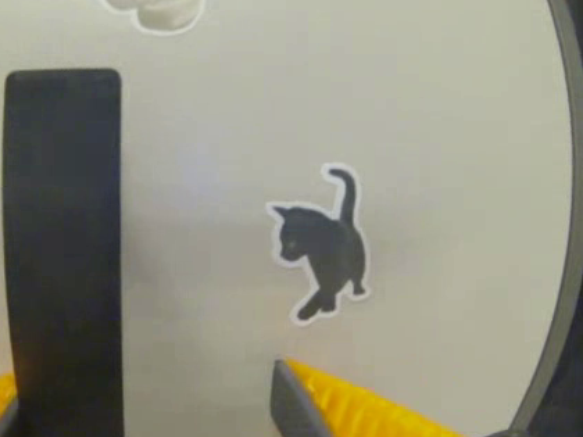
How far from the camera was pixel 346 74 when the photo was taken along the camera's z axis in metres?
0.148

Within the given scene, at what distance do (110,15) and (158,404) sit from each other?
0.512 ft

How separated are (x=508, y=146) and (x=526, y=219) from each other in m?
0.037

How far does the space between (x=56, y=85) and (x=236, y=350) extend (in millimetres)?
113

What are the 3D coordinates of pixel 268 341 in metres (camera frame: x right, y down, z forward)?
(-0.006, 0.049, 0.152)

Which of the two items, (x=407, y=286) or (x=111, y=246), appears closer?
(x=111, y=246)

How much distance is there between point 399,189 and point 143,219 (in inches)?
3.56

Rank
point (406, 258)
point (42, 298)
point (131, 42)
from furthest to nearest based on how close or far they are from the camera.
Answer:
1. point (406, 258)
2. point (131, 42)
3. point (42, 298)

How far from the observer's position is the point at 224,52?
0.135m

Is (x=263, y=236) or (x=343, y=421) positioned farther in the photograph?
(x=263, y=236)

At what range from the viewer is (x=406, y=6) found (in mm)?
153

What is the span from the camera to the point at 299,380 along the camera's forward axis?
141 millimetres

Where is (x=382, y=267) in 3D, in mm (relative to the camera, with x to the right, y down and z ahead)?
(34, 20, 161)

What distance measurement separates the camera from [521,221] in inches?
7.09

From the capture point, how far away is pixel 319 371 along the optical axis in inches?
5.86

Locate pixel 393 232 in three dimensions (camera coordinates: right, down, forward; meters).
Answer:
(0.038, 0.006, 0.160)

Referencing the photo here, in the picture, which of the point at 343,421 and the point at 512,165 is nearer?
the point at 343,421

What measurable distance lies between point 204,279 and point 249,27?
0.097 metres

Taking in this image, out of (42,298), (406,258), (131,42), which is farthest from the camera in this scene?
(406,258)

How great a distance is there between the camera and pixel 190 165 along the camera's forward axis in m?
0.136

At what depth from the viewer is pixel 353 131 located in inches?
5.94

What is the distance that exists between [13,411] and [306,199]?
119 mm

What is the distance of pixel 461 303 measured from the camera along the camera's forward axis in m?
0.175
